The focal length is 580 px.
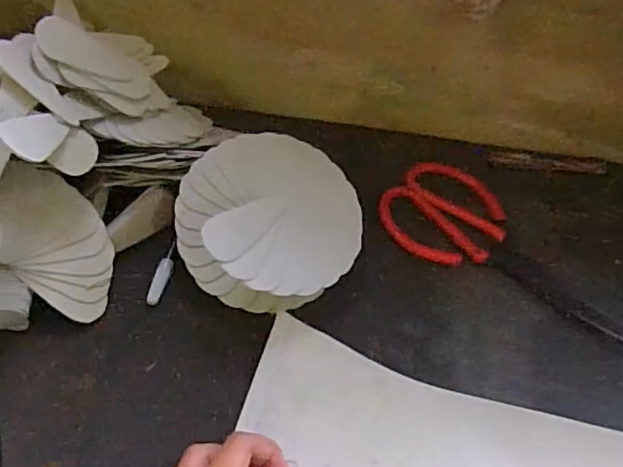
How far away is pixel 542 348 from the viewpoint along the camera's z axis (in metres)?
0.427

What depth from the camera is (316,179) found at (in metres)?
0.439

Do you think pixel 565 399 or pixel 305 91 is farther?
pixel 305 91

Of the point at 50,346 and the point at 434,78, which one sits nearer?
the point at 50,346

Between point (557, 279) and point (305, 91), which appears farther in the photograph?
point (305, 91)

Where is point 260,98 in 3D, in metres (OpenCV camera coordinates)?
(-0.047, -0.124, 0.522)

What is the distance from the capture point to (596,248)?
0.482 meters

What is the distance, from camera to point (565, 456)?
0.378 metres

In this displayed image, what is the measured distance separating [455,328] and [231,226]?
181mm

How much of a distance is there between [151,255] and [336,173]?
0.154 m

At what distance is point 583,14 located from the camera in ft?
1.449

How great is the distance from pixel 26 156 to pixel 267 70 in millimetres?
243

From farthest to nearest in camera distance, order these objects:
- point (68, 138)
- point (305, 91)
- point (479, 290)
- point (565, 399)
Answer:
point (305, 91) → point (479, 290) → point (565, 399) → point (68, 138)

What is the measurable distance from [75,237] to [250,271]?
0.132m

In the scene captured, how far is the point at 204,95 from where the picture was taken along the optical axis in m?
0.519

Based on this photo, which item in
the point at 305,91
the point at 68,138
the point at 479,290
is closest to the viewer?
the point at 68,138

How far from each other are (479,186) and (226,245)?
0.236m

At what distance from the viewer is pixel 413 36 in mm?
464

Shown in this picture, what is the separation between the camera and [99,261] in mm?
409

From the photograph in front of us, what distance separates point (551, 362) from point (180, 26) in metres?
0.392

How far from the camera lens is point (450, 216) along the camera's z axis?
48.1 cm

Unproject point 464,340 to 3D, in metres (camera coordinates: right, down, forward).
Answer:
(0.109, 0.077, 0.427)

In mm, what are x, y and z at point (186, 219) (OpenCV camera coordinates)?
(-91, -10, 412)
